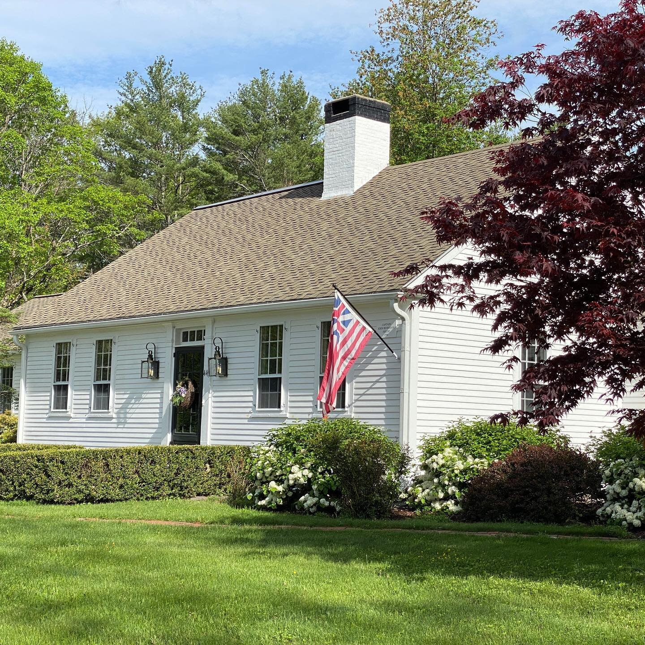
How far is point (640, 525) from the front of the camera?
11.1 m

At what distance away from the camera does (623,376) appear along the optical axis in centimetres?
731

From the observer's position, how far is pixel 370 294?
48.0 feet

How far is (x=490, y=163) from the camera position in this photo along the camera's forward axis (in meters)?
18.5

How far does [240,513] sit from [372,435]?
2.33 metres

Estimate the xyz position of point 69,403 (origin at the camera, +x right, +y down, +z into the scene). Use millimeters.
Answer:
(-6131, 1960, 21016)

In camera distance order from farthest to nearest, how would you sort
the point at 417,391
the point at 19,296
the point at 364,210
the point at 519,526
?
the point at 19,296 → the point at 364,210 → the point at 417,391 → the point at 519,526

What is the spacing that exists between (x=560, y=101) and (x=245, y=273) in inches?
453

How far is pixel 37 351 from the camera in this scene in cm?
2222

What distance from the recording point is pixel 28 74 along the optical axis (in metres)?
32.2

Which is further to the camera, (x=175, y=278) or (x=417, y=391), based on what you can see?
(x=175, y=278)

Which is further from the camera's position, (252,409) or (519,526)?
(252,409)

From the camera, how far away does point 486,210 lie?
26.3 ft

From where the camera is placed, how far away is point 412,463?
46.4ft

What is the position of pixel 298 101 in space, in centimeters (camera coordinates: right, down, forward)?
(-130, -1195, 4697)

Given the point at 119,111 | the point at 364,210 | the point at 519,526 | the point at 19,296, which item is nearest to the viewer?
the point at 519,526

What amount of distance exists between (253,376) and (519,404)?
516 centimetres

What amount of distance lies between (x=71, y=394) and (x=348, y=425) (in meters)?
9.88

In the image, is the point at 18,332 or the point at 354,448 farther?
the point at 18,332

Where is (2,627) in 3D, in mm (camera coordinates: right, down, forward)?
(-2334, 2220, 6312)

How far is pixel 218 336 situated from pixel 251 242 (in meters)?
3.64

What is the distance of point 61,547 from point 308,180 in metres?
36.2

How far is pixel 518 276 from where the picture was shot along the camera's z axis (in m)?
8.62
